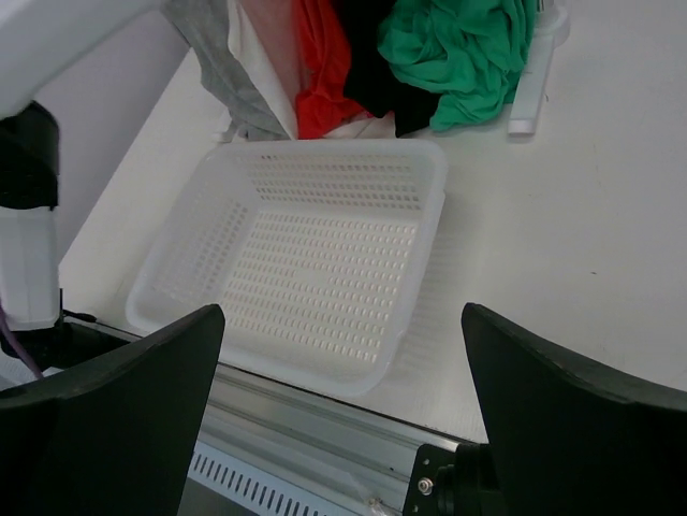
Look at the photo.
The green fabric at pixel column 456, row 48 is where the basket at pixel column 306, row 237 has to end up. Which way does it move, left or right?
right
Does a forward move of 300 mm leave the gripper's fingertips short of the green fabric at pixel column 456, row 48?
yes
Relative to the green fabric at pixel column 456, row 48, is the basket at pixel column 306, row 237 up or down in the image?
down
